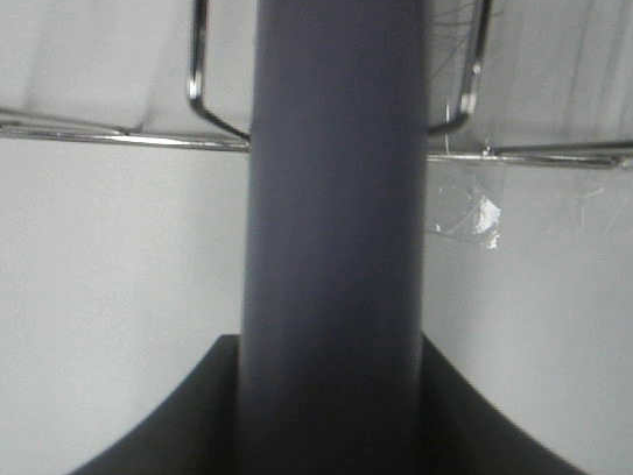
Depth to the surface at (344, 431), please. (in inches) 3.3 in
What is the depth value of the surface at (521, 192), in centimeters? 18.5 cm
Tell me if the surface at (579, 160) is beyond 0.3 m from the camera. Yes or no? no
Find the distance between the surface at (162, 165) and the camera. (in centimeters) 18.1 cm
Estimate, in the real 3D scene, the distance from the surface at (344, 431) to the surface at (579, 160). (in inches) 5.4 in
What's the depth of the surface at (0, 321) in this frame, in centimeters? 19.1 cm
